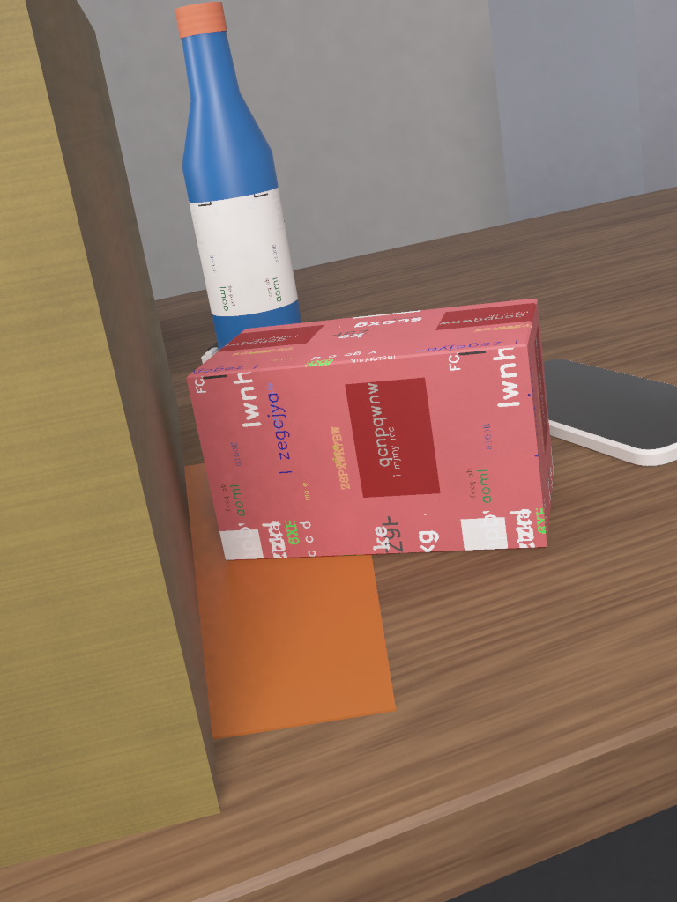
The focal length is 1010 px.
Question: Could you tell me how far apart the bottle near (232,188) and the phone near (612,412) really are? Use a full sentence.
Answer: The segment joining the bottle near (232,188) and the phone near (612,412) has a length of 29.7 centimetres.

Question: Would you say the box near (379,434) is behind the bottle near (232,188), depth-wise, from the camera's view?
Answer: no

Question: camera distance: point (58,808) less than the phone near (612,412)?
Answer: yes

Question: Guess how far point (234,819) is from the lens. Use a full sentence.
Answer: The depth of point (234,819) is 25.7 centimetres.

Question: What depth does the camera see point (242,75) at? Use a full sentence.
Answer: The estimated depth of point (242,75) from the camera is 360.0 centimetres.

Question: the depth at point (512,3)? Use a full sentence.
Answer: By my estimate, point (512,3) is 192.6 centimetres from the camera.

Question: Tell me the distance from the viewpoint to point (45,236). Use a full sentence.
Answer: The camera sees point (45,236) at a depth of 21.0 centimetres.

